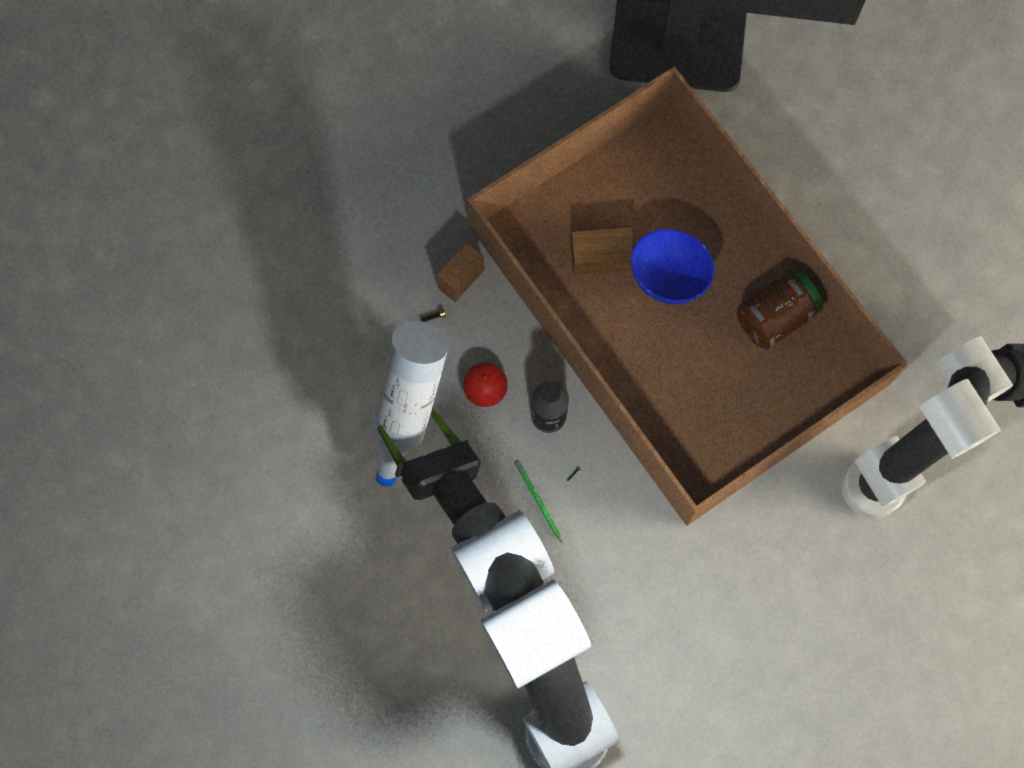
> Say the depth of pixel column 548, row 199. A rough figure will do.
Approx. 2.6m
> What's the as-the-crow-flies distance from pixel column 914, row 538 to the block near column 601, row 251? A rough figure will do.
Approx. 0.7m
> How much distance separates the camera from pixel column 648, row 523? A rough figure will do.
Approx. 2.4m
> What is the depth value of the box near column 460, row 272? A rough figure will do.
Approx. 2.5m
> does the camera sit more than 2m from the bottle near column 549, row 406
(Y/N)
Y
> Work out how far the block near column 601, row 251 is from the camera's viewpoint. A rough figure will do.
Approx. 2.5m
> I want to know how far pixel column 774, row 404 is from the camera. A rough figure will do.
Approx. 2.5m
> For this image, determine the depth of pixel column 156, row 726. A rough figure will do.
Approx. 2.4m
